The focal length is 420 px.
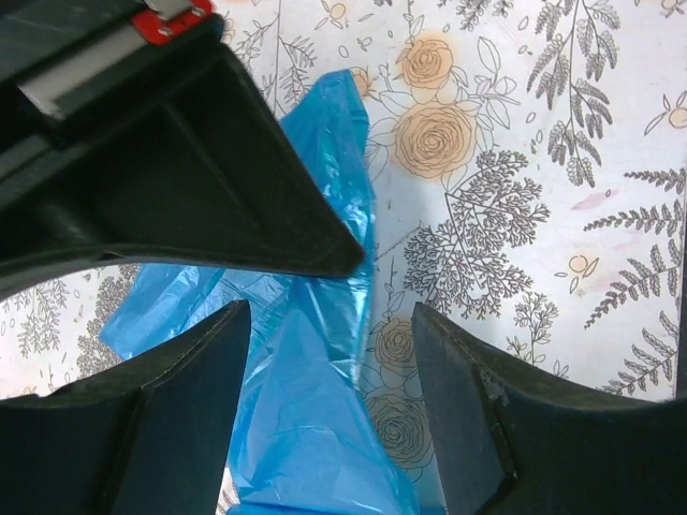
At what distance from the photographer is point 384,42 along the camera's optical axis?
0.228 m

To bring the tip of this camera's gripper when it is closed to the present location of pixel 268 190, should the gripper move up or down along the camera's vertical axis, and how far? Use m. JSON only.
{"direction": "up", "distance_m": 0.040}

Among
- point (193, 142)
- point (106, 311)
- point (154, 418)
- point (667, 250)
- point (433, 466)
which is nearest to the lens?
point (154, 418)

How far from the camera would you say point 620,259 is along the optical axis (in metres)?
0.180

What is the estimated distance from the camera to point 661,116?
7.04 inches

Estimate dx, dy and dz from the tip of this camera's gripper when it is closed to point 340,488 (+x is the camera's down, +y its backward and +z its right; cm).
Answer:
(7.8, -2.7, 0.4)

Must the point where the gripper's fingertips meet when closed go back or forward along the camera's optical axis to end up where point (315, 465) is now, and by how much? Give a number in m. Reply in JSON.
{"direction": "forward", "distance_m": 0.031}

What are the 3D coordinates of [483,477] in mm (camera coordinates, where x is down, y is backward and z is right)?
(40, -78, 28)

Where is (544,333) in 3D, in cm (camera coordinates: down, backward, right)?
(3.2, -18.8, 9.4)

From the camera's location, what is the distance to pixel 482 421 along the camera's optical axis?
78mm

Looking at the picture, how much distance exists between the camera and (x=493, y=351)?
98mm

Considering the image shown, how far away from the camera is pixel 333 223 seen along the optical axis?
142 millimetres

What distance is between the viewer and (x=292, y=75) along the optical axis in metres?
0.248

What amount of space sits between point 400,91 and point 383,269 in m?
0.095

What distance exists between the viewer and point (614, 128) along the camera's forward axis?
18.5 centimetres

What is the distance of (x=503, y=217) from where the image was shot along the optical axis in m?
0.199

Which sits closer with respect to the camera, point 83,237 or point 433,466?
point 83,237

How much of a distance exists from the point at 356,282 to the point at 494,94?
124 mm

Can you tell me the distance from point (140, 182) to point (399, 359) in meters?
0.147

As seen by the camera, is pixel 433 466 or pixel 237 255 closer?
pixel 237 255

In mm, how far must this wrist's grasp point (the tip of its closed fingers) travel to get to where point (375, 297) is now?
73

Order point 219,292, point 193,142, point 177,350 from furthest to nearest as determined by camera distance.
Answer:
point 219,292 → point 193,142 → point 177,350

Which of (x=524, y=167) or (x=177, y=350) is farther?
(x=524, y=167)

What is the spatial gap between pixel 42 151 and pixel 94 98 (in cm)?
1.9

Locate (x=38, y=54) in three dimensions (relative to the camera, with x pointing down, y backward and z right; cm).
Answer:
(-4.4, -8.9, -6.3)

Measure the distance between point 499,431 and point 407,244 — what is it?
0.491ft

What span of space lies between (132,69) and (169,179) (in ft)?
0.100
